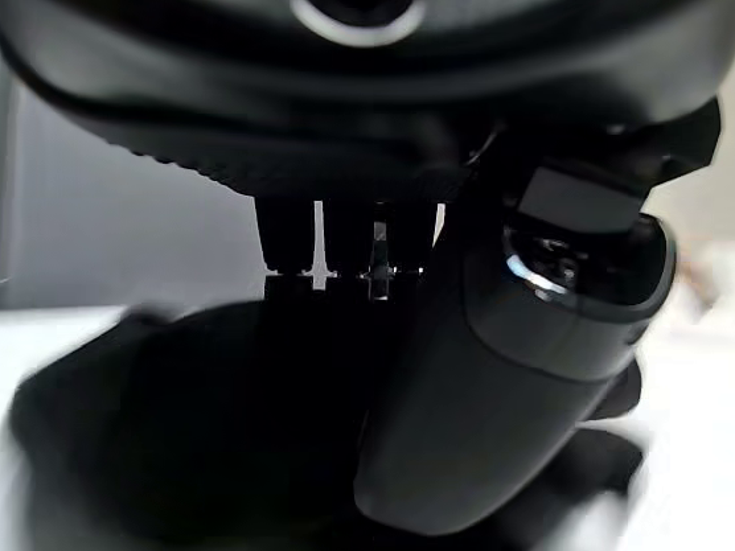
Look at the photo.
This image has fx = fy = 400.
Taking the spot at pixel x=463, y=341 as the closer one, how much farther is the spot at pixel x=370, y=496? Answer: 31 mm behind.
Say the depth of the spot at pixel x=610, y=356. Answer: The camera is 75 mm from the spot at pixel x=610, y=356.
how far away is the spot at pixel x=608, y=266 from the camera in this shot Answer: That's 73 mm.
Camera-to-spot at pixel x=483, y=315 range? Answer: Maybe 76 mm.
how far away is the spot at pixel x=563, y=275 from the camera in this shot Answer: Approximately 69 mm.
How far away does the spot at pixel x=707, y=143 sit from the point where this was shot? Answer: I'd say 66 mm.
